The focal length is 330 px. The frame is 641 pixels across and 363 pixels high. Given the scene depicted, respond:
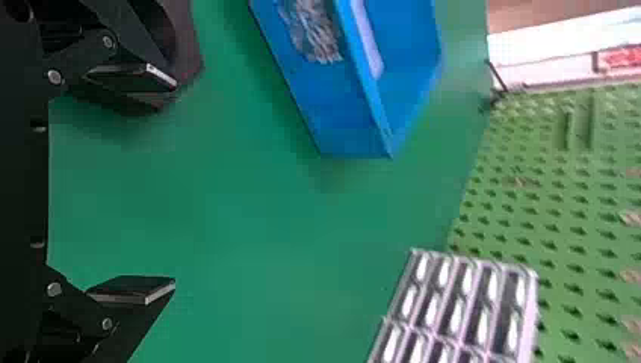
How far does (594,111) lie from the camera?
96.1cm

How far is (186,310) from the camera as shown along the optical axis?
0.947 ft

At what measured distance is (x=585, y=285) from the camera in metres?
0.642

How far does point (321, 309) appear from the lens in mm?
452

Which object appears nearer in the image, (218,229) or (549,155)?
(218,229)

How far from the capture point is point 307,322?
0.429 meters

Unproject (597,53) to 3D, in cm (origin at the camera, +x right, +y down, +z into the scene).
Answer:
(118.8, -56.4, 139.1)

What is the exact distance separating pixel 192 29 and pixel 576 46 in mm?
2155

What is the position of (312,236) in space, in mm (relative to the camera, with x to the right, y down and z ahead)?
(-13, 68, 426)

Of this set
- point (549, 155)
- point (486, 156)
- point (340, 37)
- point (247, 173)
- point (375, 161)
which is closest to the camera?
point (340, 37)

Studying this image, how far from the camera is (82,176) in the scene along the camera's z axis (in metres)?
0.225

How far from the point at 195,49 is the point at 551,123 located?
3.684 ft

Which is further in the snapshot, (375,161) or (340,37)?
(375,161)

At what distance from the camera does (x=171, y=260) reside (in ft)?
0.908

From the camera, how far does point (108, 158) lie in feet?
0.775

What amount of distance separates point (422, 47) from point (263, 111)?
27.7cm

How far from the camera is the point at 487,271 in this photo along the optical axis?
0.588m

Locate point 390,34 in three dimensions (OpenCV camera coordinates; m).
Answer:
(0.103, -0.225, 0.486)

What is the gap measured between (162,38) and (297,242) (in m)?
0.260

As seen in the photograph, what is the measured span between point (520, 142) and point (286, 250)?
3.025 ft

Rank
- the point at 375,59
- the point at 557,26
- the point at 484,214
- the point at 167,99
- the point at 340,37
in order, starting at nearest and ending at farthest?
1. the point at 167,99
2. the point at 340,37
3. the point at 375,59
4. the point at 484,214
5. the point at 557,26

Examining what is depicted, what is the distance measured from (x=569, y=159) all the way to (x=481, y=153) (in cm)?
23.0

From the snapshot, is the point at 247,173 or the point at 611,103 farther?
the point at 611,103
